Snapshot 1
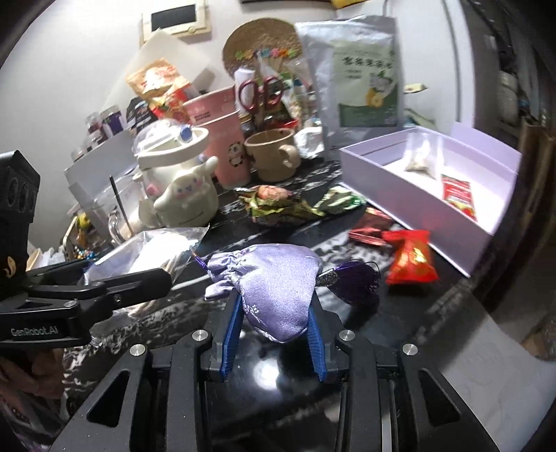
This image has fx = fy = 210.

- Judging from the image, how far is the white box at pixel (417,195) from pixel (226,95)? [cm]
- 29.3 centimetres.
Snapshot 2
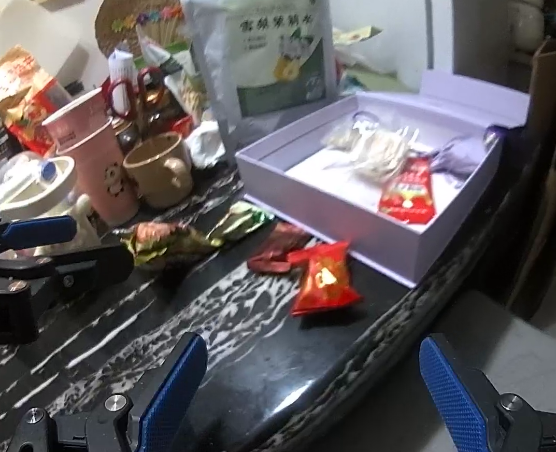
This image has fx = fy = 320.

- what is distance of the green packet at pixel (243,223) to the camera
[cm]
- 31.5 centimetres.
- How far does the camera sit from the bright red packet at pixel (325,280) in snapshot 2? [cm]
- 22.6 centimetres.
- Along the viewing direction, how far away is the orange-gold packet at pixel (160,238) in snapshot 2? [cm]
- 27.2 centimetres.
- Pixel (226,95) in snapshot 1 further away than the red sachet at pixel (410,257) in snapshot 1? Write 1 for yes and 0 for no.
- 1
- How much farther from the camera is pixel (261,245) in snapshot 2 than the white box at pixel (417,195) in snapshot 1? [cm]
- 11.7 centimetres.
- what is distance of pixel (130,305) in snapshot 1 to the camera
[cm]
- 9.3 centimetres.
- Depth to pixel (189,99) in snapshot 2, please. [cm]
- 49.0 centimetres.
